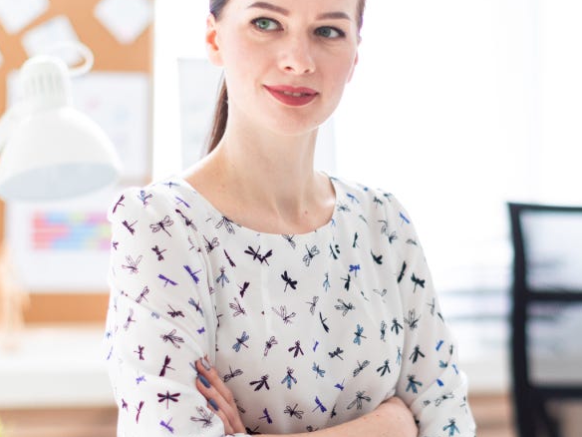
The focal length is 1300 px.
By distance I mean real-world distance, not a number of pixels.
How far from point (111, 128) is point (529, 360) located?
4.76ft

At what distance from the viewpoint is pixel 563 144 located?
3.49 metres

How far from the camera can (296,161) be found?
1.42 metres

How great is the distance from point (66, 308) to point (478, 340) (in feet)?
3.52

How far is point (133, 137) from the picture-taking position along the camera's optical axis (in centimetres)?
329

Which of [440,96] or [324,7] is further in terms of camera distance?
[440,96]

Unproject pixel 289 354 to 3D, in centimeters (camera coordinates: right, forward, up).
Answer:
(0, 135, -14)

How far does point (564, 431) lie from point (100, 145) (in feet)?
3.18

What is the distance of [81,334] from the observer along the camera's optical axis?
3.31 m

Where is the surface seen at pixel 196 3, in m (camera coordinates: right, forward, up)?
(-0.24, 3.29, 0.54)

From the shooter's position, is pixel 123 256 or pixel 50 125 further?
pixel 50 125

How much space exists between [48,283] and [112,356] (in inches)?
81.4

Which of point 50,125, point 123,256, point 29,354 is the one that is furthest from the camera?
point 29,354

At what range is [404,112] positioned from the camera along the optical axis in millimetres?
3453

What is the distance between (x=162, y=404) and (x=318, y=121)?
341 mm

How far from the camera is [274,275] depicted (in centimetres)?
136

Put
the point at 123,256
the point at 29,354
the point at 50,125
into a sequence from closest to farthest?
the point at 123,256, the point at 50,125, the point at 29,354

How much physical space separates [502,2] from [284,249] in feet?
7.51

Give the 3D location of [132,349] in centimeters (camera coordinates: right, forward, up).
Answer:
(-16, 129, -13)

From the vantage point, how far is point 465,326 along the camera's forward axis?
3.39 meters

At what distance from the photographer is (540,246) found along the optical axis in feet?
7.42

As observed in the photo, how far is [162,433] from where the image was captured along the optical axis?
126 centimetres

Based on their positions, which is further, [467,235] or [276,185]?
[467,235]
